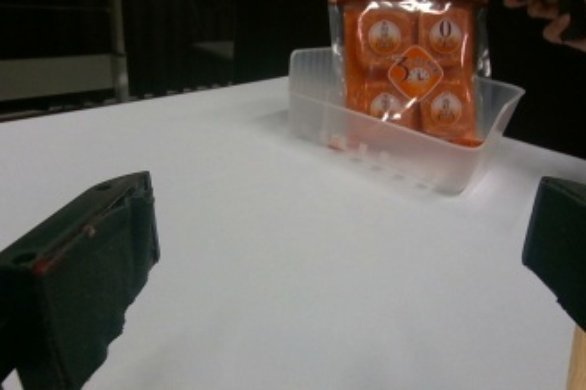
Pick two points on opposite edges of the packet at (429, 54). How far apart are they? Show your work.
True span ≈ 17.1 cm
Edges: (335, 54), (487, 54)
Span in pixels = 487 - 335 = 152 px
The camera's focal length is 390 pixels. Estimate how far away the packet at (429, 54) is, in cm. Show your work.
Depth = focal length * true span / span in pixels = 390 * 17.1 / 152 = 43.9 cm
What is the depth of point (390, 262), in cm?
26.7
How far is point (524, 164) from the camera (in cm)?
47.0
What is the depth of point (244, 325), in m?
0.204
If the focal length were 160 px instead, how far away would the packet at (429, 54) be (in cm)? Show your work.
Depth = focal length * true span / span in pixels = 160 * 17.1 / 152 = 18.0 cm
